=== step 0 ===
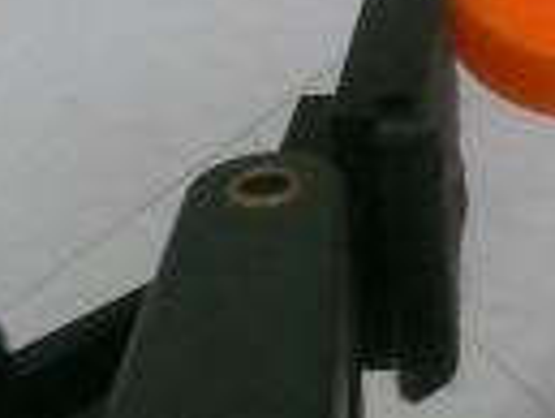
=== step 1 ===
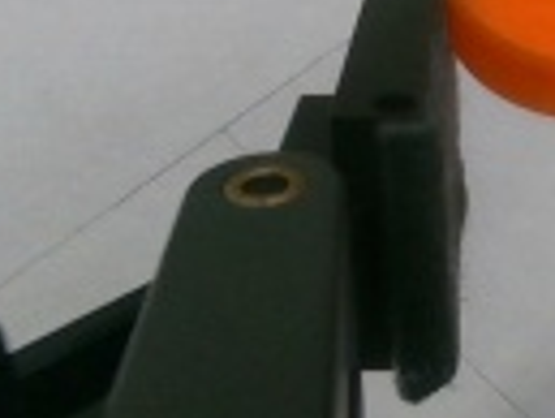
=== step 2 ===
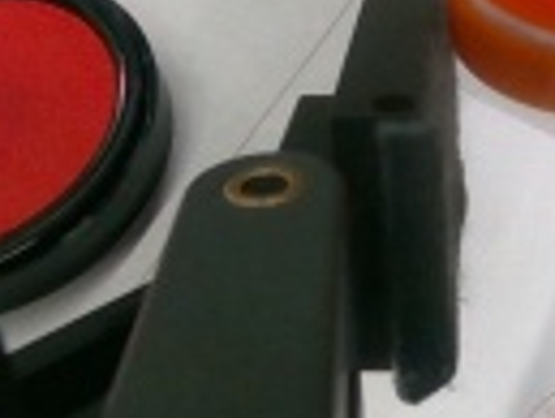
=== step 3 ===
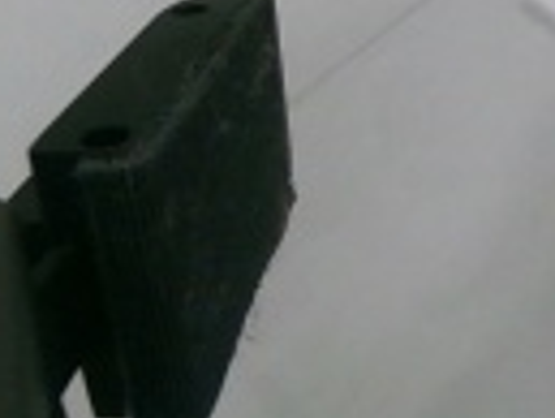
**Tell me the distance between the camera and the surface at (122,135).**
3.2 inches

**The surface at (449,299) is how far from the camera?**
6.5 inches

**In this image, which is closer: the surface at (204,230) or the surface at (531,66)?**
The surface at (204,230)

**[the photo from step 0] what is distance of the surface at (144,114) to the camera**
7.5 inches

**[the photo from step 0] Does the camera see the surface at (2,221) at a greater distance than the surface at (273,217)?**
Yes

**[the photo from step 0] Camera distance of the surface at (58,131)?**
7.6 inches

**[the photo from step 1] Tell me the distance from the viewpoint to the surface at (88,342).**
3.2 inches

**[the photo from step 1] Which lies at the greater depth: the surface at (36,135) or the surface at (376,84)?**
The surface at (36,135)

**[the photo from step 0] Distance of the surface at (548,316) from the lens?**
6.1 inches

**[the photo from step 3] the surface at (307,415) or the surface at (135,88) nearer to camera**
The surface at (135,88)

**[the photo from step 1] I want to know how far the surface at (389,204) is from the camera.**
3.3 inches

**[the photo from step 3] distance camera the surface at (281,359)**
6.6 inches

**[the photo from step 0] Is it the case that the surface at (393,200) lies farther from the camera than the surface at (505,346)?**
No

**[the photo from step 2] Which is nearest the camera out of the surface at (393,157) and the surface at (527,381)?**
The surface at (393,157)

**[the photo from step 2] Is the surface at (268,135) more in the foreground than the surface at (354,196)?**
No

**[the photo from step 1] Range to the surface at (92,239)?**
6.9 inches

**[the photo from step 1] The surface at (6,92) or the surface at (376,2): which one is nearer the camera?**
The surface at (376,2)

